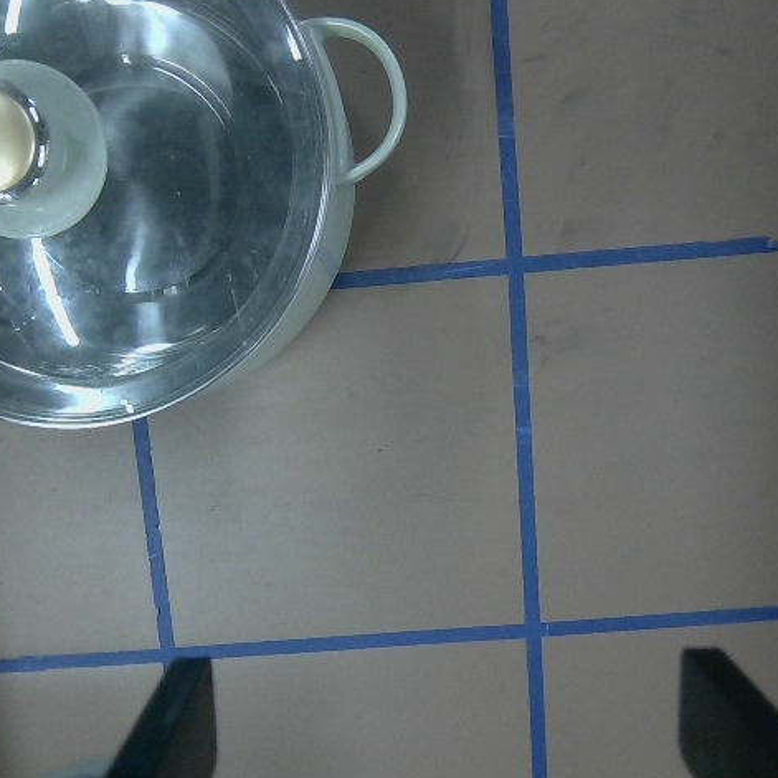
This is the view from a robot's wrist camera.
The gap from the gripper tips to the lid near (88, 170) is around 244 millimeters.
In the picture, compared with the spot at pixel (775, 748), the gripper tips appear higher.
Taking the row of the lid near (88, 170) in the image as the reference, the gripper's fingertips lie below it.
